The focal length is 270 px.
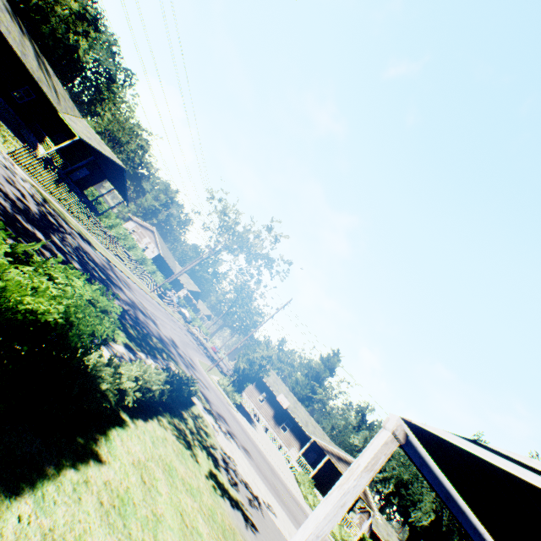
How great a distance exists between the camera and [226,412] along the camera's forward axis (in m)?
20.7

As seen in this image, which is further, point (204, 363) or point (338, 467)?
point (338, 467)

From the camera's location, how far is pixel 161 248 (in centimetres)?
5303

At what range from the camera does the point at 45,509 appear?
3.32 meters

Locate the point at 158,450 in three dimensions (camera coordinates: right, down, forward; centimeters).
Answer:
(-287, 462, 693)

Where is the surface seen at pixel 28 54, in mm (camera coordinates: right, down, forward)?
(-22313, -19899, 24922)

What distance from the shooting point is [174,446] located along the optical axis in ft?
26.2

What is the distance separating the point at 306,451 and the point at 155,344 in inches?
1290

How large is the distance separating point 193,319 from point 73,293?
2912 inches

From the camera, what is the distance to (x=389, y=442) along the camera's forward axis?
456 cm

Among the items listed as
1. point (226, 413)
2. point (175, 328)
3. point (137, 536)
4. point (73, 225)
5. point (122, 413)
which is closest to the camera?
point (137, 536)

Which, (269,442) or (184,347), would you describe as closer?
(184,347)

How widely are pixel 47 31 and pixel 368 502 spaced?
3575 inches

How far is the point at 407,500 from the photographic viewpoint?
47406 mm

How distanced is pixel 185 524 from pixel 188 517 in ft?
1.05

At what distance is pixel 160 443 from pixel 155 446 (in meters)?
0.37

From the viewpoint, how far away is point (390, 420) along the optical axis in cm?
479

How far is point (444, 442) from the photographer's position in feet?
13.1

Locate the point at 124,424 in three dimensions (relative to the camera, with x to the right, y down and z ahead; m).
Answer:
(-3.43, 3.63, 6.36)

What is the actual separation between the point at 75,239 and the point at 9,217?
755 centimetres

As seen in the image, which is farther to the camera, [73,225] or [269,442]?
[269,442]

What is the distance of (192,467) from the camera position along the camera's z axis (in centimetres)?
809

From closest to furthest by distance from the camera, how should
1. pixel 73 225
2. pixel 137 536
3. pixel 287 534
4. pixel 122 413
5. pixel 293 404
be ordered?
pixel 137 536
pixel 122 413
pixel 287 534
pixel 73 225
pixel 293 404
